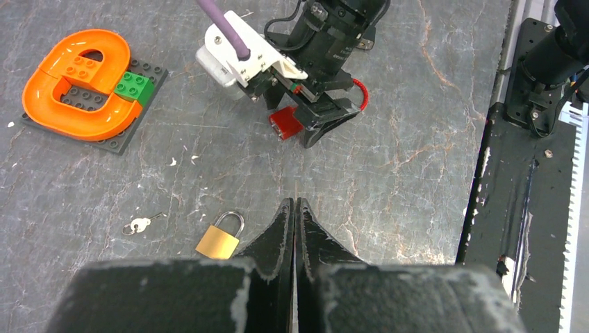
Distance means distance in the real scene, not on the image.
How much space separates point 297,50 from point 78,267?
314 mm

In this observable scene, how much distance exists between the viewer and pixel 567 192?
0.38m

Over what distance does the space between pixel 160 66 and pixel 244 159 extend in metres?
0.18

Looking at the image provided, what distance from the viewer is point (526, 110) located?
16.16 inches

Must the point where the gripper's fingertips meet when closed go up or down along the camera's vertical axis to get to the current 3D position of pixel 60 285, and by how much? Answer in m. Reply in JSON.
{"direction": "down", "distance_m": 0.103}

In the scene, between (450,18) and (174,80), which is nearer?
(174,80)

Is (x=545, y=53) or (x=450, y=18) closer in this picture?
(x=545, y=53)

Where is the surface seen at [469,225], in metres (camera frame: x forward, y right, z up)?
(0.364, 0.207, -0.071)

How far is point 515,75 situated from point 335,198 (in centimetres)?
32.6

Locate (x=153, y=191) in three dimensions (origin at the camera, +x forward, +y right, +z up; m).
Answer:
(0.345, -0.168, -0.027)

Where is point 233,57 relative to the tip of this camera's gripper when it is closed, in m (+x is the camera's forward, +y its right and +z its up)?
(0.062, -0.044, 0.097)

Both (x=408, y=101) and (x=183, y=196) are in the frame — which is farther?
(x=408, y=101)

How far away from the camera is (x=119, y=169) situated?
0.35 m

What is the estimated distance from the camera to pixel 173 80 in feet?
1.30

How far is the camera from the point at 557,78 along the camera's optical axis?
1.323 feet

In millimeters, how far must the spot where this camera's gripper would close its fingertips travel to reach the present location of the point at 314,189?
212

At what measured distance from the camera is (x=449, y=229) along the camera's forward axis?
35.5cm

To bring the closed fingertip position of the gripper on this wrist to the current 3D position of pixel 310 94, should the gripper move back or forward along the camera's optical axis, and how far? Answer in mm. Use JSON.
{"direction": "forward", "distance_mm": 108}

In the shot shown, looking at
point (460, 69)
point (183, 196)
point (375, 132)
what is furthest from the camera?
point (460, 69)

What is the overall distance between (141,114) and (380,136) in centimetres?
30.3

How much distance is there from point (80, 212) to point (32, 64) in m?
0.22

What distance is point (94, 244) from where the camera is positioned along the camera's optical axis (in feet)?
1.05

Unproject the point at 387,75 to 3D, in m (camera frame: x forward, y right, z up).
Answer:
(0.424, 0.124, 0.130)

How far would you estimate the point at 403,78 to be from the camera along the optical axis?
42.4 centimetres

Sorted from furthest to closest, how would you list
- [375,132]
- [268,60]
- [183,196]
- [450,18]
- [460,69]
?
[450,18]
[460,69]
[375,132]
[183,196]
[268,60]

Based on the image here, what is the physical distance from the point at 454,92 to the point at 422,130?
0.276ft

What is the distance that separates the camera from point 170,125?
37.4cm
